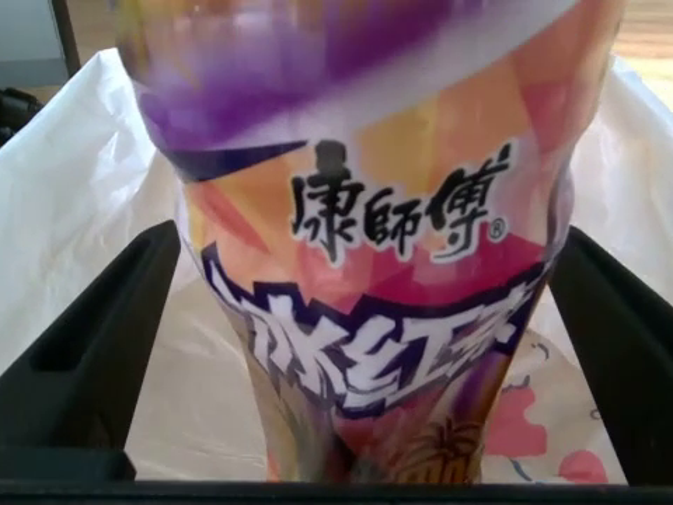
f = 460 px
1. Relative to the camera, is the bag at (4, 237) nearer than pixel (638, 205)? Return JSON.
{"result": true}
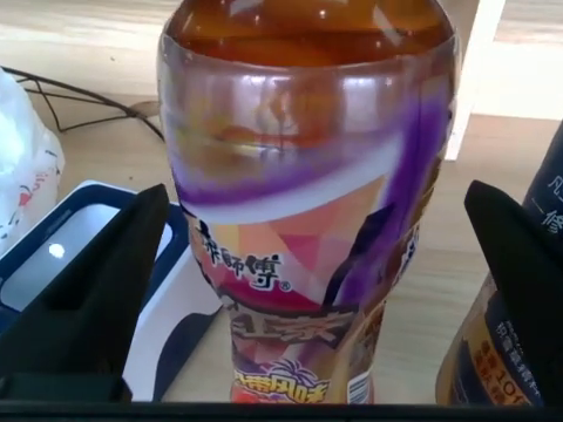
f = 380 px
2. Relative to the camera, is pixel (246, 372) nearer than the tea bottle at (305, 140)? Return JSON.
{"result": false}
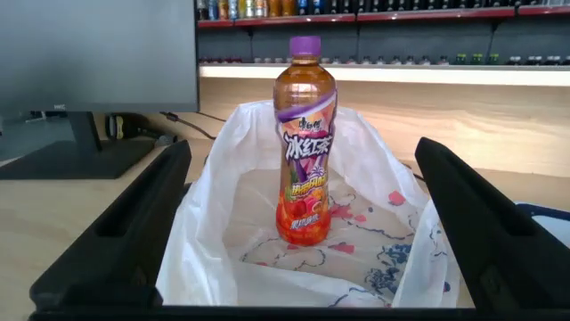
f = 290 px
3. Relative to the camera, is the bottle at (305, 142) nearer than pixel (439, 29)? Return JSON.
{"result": true}
